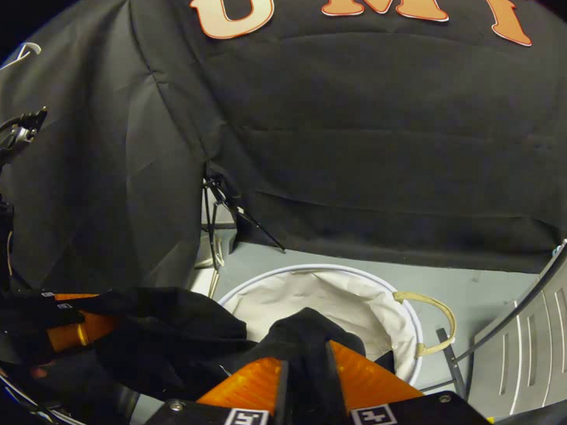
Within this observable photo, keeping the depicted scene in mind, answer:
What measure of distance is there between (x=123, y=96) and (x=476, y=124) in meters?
1.213

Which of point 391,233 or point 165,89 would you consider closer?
point 165,89

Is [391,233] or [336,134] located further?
[391,233]

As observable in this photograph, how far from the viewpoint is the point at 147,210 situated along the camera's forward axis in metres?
0.871

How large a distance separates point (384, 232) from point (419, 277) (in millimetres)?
316

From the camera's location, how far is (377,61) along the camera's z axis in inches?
21.60

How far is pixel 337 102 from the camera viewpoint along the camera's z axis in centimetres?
68.2

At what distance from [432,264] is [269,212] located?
0.799 metres

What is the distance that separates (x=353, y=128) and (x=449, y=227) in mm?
583

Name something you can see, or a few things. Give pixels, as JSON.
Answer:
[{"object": "pale slatted cabinet", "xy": [538, 326]}]

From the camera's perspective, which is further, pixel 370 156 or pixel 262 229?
pixel 262 229

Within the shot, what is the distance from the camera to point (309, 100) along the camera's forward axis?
2.324 feet

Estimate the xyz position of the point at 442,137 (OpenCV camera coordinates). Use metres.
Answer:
(0.485, -0.275, 0.624)

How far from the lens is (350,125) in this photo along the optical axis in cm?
71.9

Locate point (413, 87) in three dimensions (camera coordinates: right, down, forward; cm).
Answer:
(36.3, -42.1, 56.1)

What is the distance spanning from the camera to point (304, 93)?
700 millimetres

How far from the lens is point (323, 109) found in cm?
71.4

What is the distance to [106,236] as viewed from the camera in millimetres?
808
